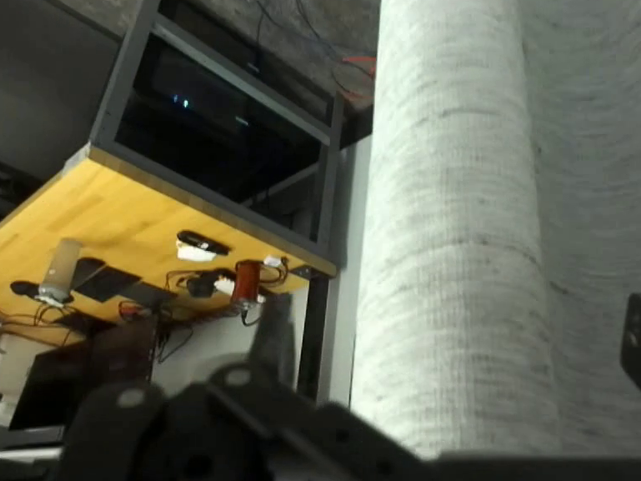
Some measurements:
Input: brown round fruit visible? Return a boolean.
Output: False
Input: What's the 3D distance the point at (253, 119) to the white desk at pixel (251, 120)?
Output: This photo doesn't show any white desk.
Input: Is the point at (355, 125) less than 1 metre from the camera? Return a boolean.
Output: False
